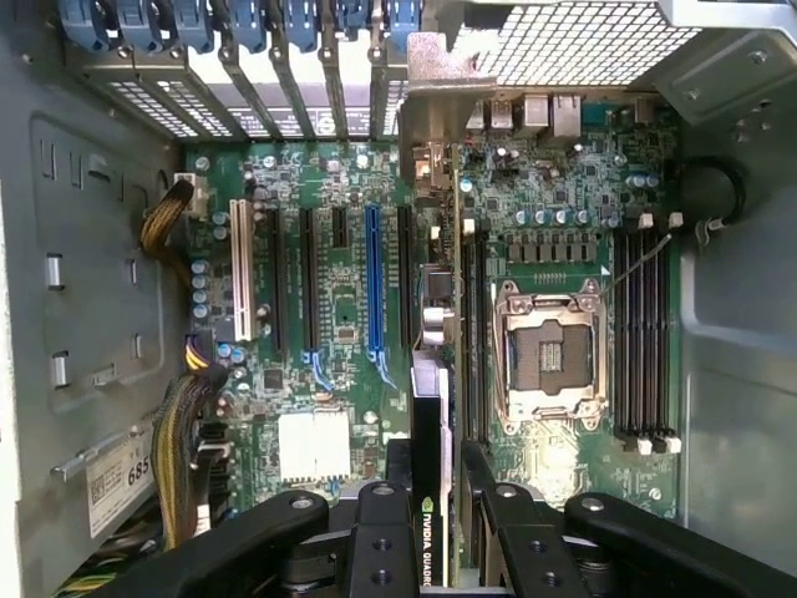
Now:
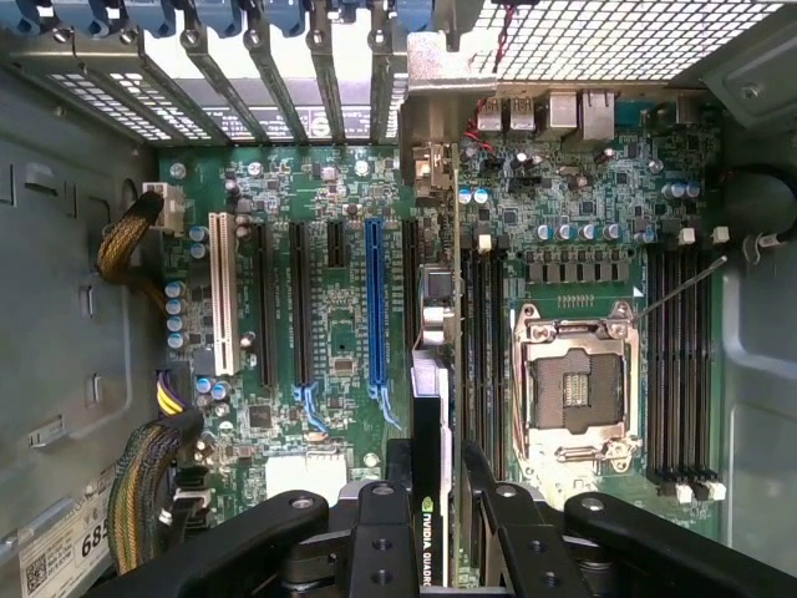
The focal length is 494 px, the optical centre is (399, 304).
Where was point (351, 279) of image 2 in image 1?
[353, 258]
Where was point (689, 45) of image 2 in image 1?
[637, 57]
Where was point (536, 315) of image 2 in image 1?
[515, 290]
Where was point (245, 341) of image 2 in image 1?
[261, 312]
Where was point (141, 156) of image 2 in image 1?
[171, 150]
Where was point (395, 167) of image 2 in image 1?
[391, 161]
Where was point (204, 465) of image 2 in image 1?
[224, 421]
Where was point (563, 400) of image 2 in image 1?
[539, 365]
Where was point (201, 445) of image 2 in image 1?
[222, 402]
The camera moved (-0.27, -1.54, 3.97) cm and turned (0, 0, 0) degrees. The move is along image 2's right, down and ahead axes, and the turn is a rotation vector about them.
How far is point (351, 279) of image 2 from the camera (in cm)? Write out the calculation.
Match in image 1: (353, 258)
Lens distortion: small
Corrected for the turn = (353, 258) rotated by (0, 0, 0) degrees = (353, 258)
Parallax in y = 258 - 279 = -21 px
Pixels from centre = 258 - 304 = -46 px
Depth = (focal length × move down - pixels from centre × move ahead) / parallax = (494 × (-1.54) - (-46) × 3.97) / (-21) = (-760.76 - (-182.62)) / (-21) = -578.14 / (-21) = 27.5 cm
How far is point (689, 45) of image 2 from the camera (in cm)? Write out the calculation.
Match in image 1: (637, 57)
Lens distortion: small
Corrected for the turn = (637, 57) rotated by (0, 0, 0) degrees = (637, 57)
Parallax in x = 637 - 689 = -52 px
Pixels from centre = 637 - 399 = 238 px
Depth = (focal length × move right - pixels from centre × move ahead) / parallax = (494 × (-0.27) - 238 × 3.97) / (-52) = (-133.38 - 944.86) / (-52) = -1078.24 / (-52) = 20.7 cm
